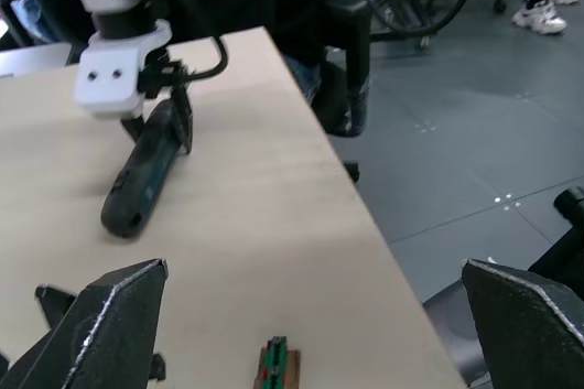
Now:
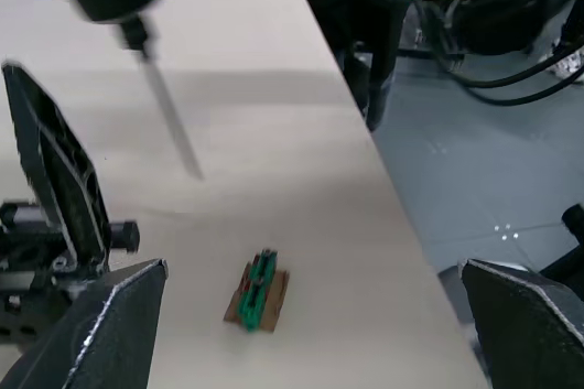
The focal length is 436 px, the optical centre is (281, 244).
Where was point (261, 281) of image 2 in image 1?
[277, 371]
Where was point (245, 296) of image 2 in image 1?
[265, 386]
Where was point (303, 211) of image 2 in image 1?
[303, 281]
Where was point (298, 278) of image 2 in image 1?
[308, 357]
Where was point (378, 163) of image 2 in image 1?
[365, 216]
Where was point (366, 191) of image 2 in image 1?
[357, 249]
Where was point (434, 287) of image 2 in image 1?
[432, 342]
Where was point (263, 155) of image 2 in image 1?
[258, 227]
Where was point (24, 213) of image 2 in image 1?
hidden
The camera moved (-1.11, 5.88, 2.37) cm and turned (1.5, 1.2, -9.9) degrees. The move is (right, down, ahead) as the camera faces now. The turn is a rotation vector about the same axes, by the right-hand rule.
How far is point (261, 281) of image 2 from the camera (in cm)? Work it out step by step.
Same point in image 1: (277, 371)
Lens distortion: small
Without the rotation = (277, 371) rotated by (-1.5, -1.2, 9.9) degrees = (245, 380)
Shift in y = 380 - 281 = 99 px
Pixels from centre = 380 - 244 = 136 px
Depth = (focal length * move down - pixels from centre * move ahead) / shift = (436 * 5.88 - 136 * 2.37) / 99 = (2563.68 - 322.32) / 99 = 2241.36 / 99 = 22.6 cm
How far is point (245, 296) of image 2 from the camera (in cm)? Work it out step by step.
Same point in image 1: (265, 386)
Lens distortion: small
Without the rotation = (265, 386) rotated by (-1.5, -1.2, 9.9) degrees = (230, 393)
Shift in y = 393 - 296 = 97 px
Pixels from centre = 393 - 244 = 149 px
Depth = (focal length * move down - pixels from centre * move ahead) / shift = (436 * 5.88 - 149 * 2.37) / 97 = (2563.68 - 353.13) / 97 = 2210.55 / 97 = 22.8 cm
